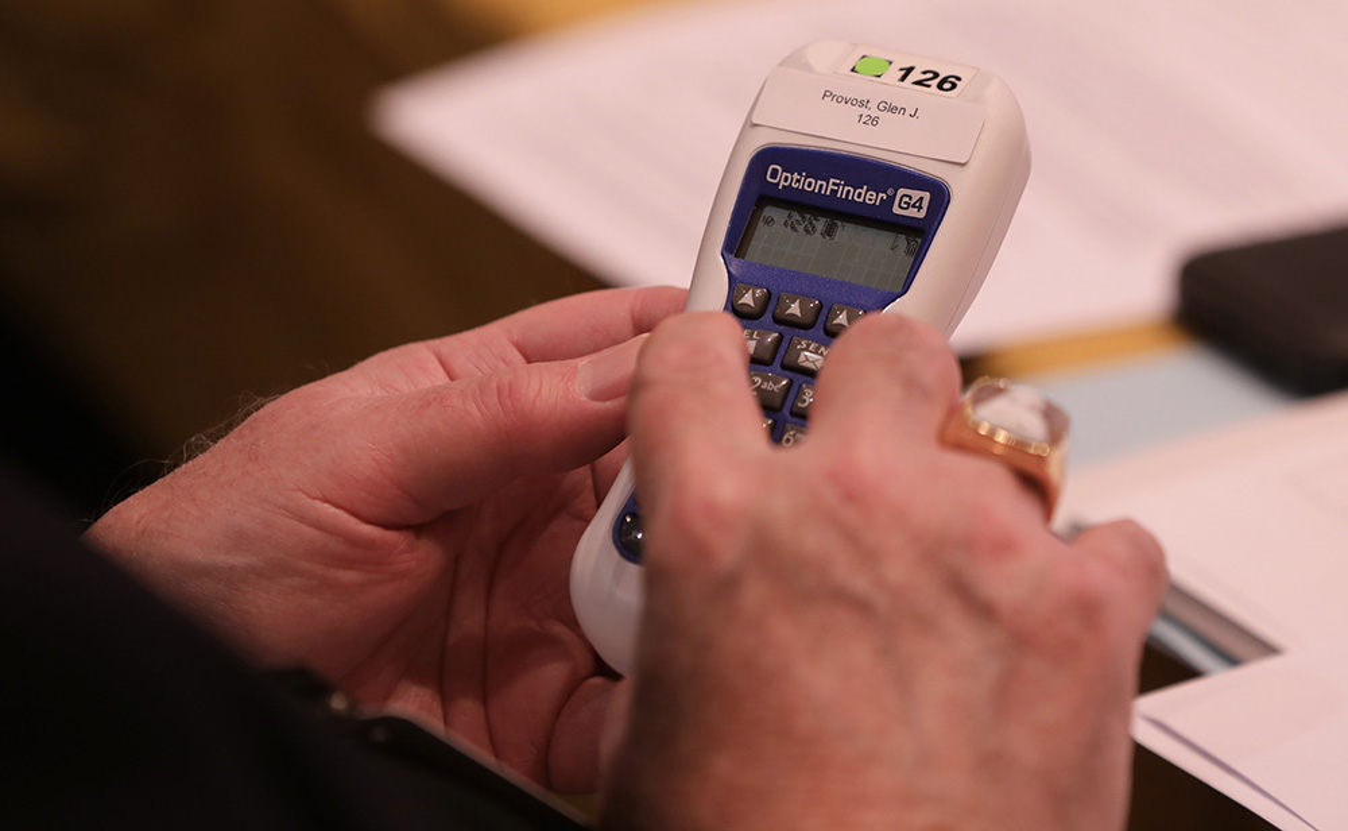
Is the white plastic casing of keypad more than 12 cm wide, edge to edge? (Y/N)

N

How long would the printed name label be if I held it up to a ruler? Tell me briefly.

around 4.8 cm

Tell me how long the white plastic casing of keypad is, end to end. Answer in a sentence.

My estimate is 14.2 cm.

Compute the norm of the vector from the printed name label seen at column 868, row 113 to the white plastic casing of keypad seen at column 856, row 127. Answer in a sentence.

That's roughly 0.4 cm.

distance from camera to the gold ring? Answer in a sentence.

That's 34.8 cm.

